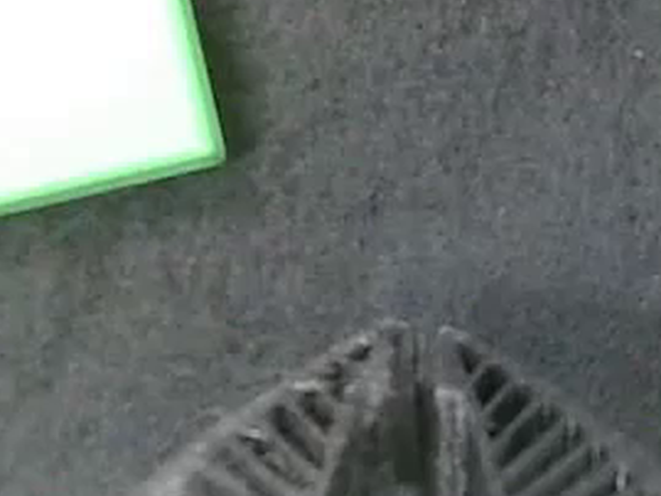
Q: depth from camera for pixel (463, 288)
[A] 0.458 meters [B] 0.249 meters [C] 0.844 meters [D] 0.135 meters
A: [D]
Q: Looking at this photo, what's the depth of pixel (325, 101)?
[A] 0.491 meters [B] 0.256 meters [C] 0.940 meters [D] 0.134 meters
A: [D]
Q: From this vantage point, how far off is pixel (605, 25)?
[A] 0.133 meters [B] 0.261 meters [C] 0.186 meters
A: [A]
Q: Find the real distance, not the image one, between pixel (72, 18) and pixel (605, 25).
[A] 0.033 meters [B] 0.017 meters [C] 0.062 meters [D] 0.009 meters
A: [C]
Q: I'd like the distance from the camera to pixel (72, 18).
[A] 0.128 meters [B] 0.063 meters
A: [A]
